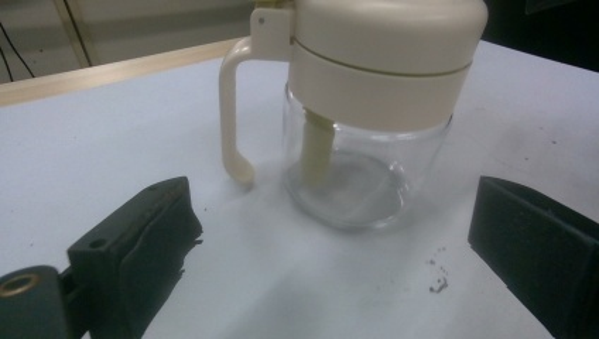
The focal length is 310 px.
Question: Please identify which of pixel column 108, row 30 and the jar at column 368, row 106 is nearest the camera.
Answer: It's the jar at column 368, row 106.

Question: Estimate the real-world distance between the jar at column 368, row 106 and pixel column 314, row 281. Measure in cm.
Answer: Roughly 8.7 cm.

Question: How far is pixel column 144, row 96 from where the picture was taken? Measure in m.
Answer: 0.269 m.

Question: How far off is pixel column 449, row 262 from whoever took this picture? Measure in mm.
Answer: Roughly 164 mm from the viewpoint.

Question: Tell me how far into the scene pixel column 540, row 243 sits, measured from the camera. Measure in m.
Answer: It's 0.070 m away.

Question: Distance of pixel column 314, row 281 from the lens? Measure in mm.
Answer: Looks like 150 mm.

